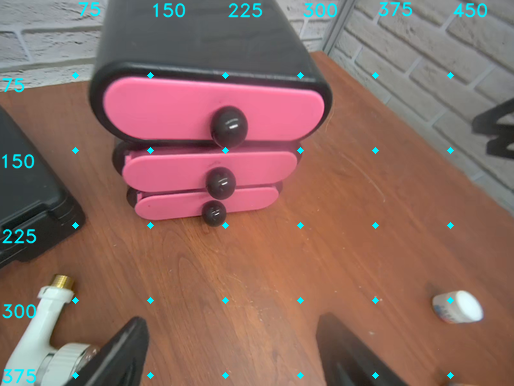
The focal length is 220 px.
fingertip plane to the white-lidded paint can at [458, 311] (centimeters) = 11.4
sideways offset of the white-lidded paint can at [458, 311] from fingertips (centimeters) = right 27.5
